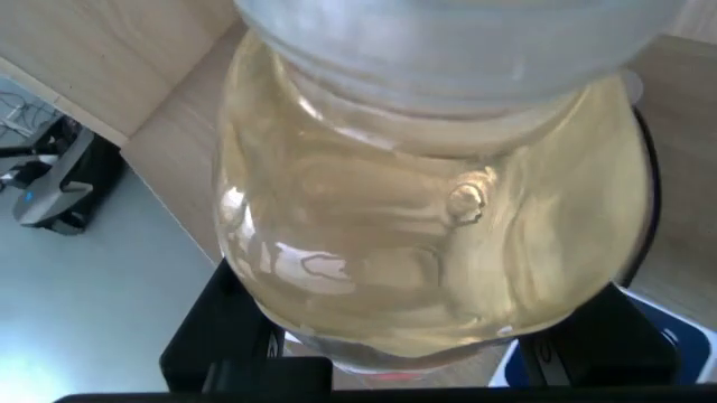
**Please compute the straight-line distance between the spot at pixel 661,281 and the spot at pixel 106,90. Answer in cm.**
Around 73.0 cm.

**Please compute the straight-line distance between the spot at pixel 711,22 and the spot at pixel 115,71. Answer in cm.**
Around 73.6 cm.

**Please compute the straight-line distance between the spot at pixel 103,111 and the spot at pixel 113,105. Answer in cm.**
Around 1.7 cm.

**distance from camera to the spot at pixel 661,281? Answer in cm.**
I'd say 27.6 cm.

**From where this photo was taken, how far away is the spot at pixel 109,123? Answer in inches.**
Somewhere near 23.4 in.

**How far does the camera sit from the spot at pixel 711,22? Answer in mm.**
It's roughly 325 mm from the lens.

